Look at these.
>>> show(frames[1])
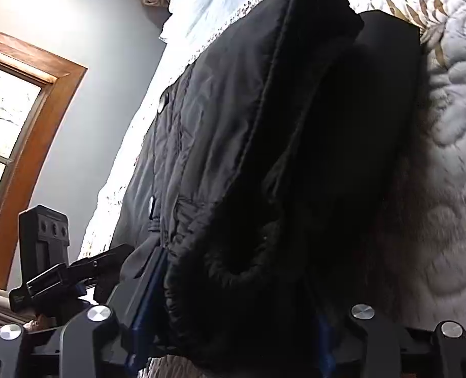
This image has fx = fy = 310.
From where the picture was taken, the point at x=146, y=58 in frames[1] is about one hundred seventy-four centimetres away.
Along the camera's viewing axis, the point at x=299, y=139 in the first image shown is ten centimetres out.
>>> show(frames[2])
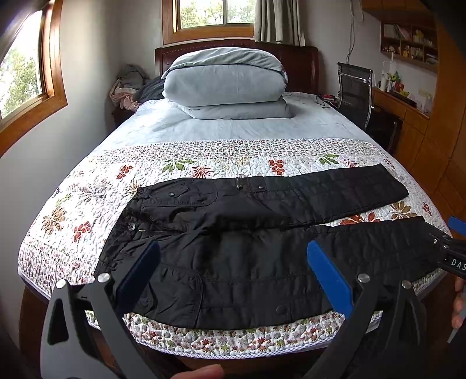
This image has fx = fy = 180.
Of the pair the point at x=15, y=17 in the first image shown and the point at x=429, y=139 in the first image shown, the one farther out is the point at x=15, y=17 in the first image shown.
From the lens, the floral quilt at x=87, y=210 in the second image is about forty-three centimetres away.
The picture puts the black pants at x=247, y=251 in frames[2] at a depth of thirty-six centimetres.
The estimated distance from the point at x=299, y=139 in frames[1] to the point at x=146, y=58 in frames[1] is one hundred ninety centimetres.
